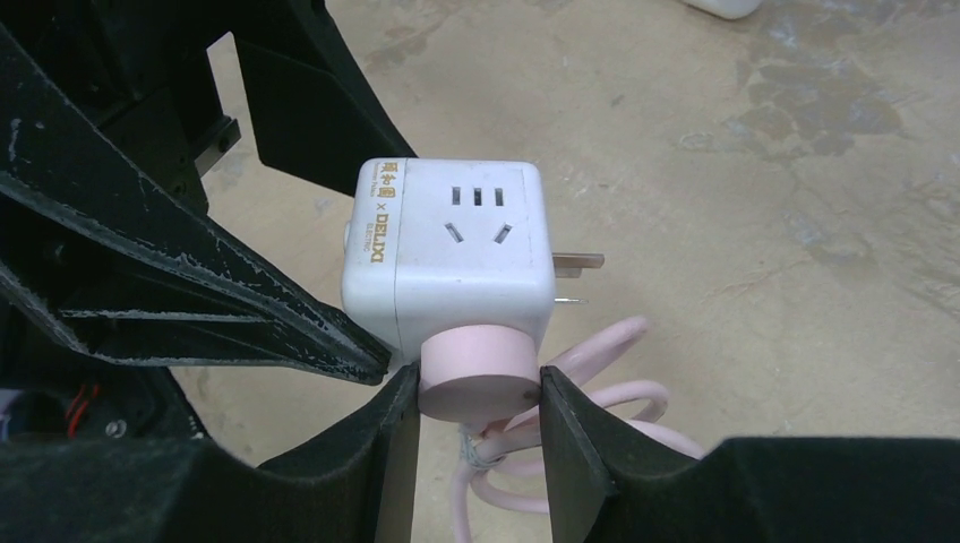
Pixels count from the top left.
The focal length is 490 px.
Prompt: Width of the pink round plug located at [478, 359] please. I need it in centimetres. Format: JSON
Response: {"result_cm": 3.1}

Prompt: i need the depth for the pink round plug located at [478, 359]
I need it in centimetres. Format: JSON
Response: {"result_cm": 12.7}

